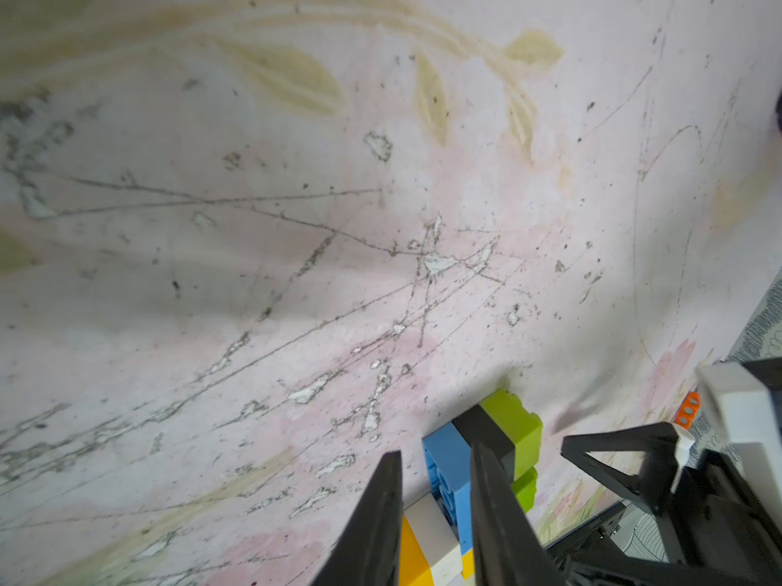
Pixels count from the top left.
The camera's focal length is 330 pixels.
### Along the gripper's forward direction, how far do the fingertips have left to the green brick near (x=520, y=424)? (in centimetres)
about 6.5 cm

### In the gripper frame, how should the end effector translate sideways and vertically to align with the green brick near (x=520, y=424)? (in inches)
1.8 in to the right and 2.2 in down

